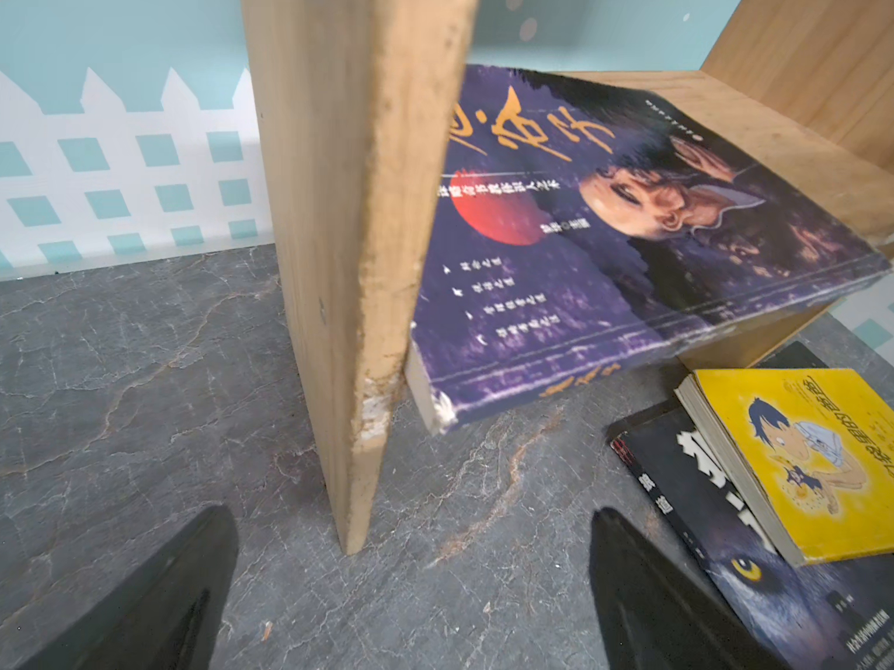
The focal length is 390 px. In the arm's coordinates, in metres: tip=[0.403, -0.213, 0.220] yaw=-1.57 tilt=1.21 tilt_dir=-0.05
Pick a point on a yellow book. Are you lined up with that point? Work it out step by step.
Yellow book: at (844, 486)
Going straight down, the gripper lands at: (362, 634)
Gap right in the picture: about 0.384 m
Gap up in the picture: about 0.085 m
Picture right, in the arm's axes = (cos(yaw), sin(yaw)) = (cos(-1.57), sin(-1.57)) = (0.001, -1.000)
Picture up, in the arm's axes = (-sin(yaw), cos(yaw)) = (1.000, 0.001)
Move = gap right * picture right + gap up * picture up = 0.384 * (0.001, -1.000) + 0.085 * (1.000, 0.001) = (0.085, -0.384) m
Goal = tip + move = (0.403, -0.213) + (0.085, -0.384) = (0.488, -0.597) m
Distance to move = sqrt(0.085^2 + (-0.384)^2) = 0.393 m
Lined up (within 0.02 m)? 0.393 >= 0.02, so no
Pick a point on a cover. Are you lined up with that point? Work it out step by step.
Cover: at (855, 615)
Going straight down, the gripper lands at: (362, 634)
Gap right in the picture: about 0.338 m
Gap up in the picture: about 0.007 m
Picture right, in the arm's axes = (cos(yaw), sin(yaw)) = (cos(-1.57), sin(-1.57)) = (0.001, -1.000)
Picture up, in the arm's axes = (-sin(yaw), cos(yaw)) = (1.000, 0.001)
Move = gap right * picture right + gap up * picture up = 0.338 * (0.001, -1.000) + 0.007 * (1.000, 0.001) = (0.007, -0.338) m
Goal = tip + move = (0.403, -0.213) + (0.007, -0.338) = (0.410, -0.551) m
Distance to move = sqrt(0.007^2 + (-0.338)^2) = 0.338 m
Lined up (within 0.02 m)? 0.338 >= 0.02, so no
